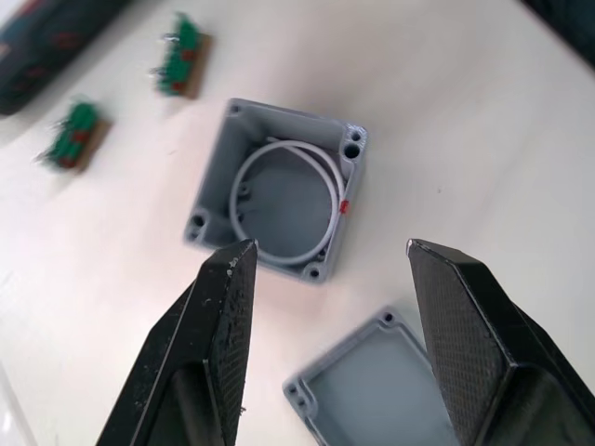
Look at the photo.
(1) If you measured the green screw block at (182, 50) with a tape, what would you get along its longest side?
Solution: around 0.053 m
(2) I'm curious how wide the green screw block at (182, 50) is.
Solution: around 0.018 m
